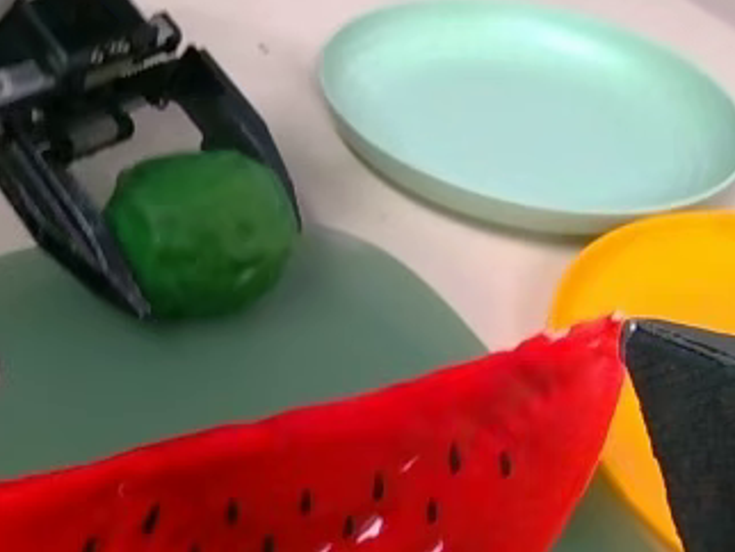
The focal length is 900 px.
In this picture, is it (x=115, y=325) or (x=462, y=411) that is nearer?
(x=462, y=411)

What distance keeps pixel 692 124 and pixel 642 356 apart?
418 mm

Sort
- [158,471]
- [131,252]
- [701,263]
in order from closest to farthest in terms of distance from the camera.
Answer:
[158,471]
[131,252]
[701,263]

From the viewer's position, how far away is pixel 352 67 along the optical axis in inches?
18.88

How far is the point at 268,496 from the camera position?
0.183 metres

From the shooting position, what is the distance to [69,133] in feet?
0.950

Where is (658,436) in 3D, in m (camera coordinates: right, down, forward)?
(0.030, 0.017, 0.100)

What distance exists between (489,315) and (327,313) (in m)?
0.063

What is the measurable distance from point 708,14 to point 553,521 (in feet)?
1.637

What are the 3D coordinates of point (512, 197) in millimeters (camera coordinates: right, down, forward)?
(58, -32, 387)

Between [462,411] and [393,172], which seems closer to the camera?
[462,411]

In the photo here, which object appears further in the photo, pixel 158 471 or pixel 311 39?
pixel 311 39

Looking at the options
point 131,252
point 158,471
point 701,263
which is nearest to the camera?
point 158,471

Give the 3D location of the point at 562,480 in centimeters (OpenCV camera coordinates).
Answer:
(4.8, 5.2, 23.5)

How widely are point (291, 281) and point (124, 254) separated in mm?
75

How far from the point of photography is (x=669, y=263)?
0.382m

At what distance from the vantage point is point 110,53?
0.912ft

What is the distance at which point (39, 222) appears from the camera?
0.913ft

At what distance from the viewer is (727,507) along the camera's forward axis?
0.286 ft

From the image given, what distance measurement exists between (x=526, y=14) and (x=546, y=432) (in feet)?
1.217

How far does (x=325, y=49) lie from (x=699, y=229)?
0.646 ft

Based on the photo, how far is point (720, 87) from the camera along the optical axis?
19.26 inches

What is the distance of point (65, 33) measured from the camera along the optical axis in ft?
0.871
